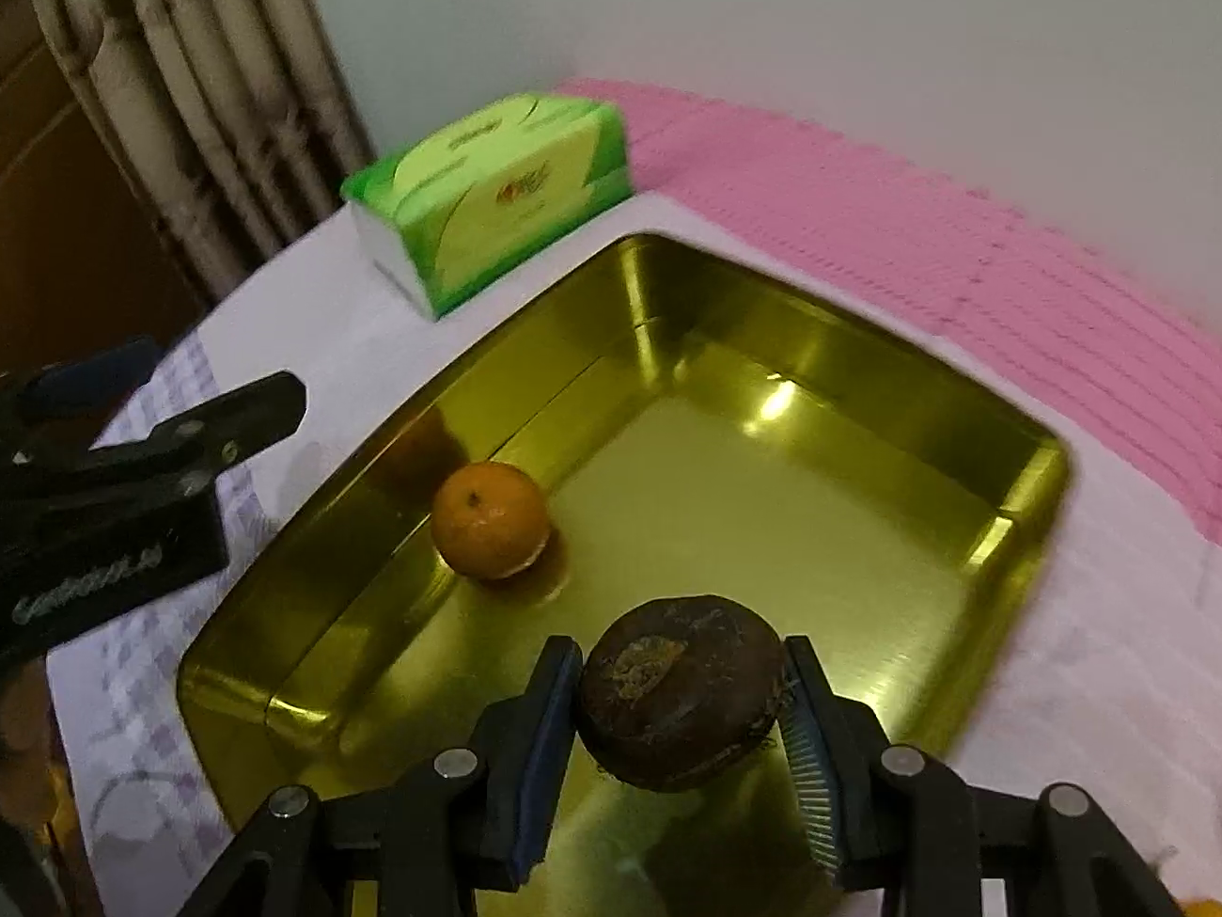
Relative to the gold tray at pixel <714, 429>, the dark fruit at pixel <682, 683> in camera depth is closer.
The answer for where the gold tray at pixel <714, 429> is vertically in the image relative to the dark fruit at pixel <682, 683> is up.
